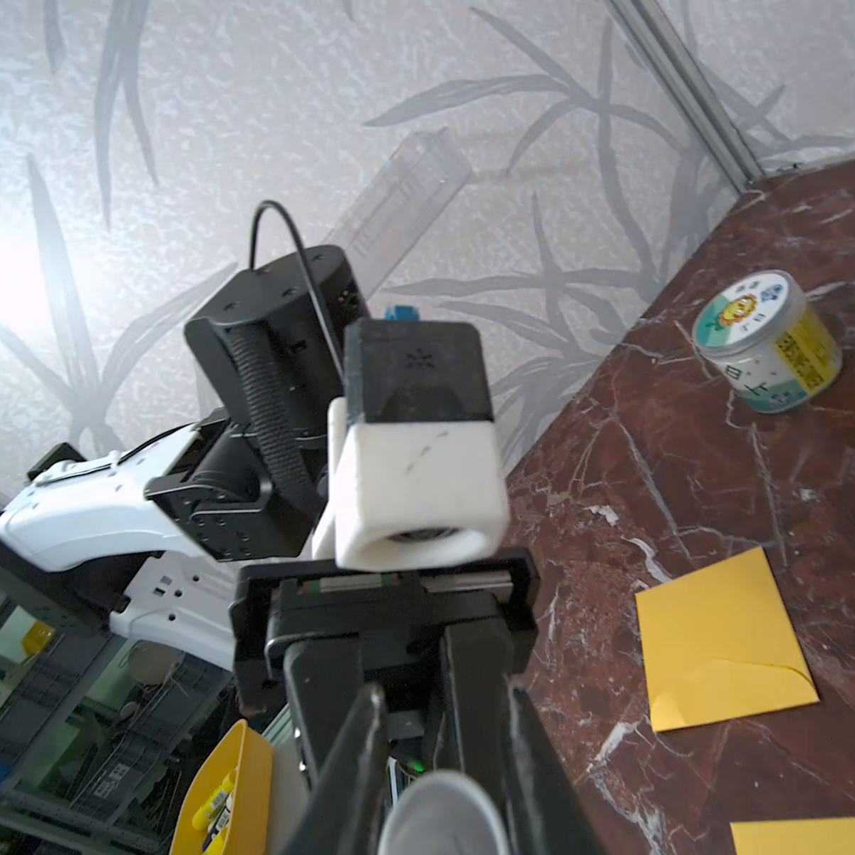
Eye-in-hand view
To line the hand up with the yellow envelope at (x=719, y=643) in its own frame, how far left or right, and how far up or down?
right 20.3 centimeters and down 19.8 centimeters
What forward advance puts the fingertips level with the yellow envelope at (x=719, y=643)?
~18.9 centimeters
